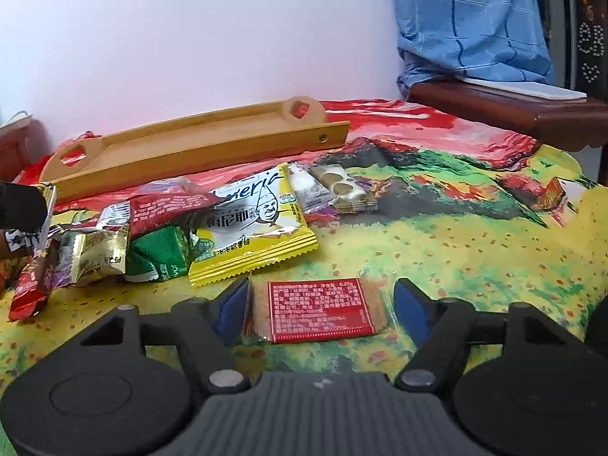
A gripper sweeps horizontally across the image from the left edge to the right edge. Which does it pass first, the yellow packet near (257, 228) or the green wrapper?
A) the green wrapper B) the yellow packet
A)
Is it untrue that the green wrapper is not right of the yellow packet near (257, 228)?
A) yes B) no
B)
